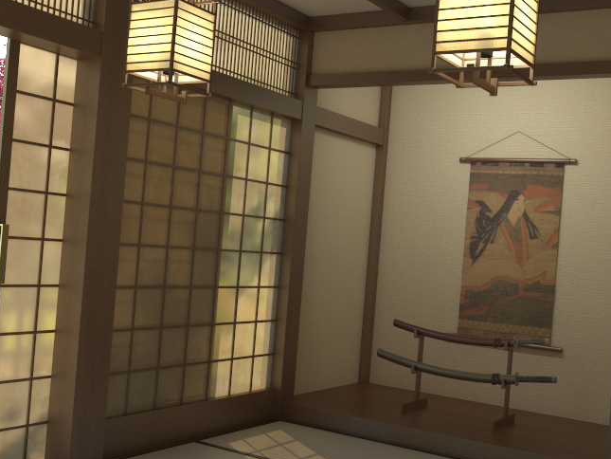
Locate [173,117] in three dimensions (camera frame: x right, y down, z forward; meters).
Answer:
(-0.81, -0.69, 5.16)

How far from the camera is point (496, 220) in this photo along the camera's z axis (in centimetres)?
688

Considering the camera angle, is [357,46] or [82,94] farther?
[357,46]

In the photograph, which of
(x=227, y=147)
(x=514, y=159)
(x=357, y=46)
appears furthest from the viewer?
(x=514, y=159)

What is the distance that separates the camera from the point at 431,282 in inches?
282

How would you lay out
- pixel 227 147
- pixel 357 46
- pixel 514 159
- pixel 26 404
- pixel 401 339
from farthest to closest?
pixel 401 339 > pixel 514 159 > pixel 357 46 > pixel 227 147 > pixel 26 404

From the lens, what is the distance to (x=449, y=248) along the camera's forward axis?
23.3 feet

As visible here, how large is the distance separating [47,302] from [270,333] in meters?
2.06

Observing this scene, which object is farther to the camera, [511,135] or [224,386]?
[511,135]

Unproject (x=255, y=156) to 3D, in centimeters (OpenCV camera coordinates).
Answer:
(-35, -52, 592)

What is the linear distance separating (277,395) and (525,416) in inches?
74.9

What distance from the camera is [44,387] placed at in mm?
4557

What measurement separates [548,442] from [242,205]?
2.59 m

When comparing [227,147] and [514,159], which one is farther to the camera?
[514,159]

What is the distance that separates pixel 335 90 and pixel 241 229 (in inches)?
63.8

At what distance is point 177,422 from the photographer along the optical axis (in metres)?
5.29

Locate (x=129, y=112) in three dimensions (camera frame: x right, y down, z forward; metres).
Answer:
(-0.99, -0.66, 4.70)

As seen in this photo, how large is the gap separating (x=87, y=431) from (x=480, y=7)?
130 inches

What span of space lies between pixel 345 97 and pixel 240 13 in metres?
1.50

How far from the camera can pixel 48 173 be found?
4.49 meters

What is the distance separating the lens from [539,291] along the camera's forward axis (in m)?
6.66

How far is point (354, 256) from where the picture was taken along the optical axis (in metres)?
7.21

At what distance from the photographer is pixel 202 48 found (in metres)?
2.97
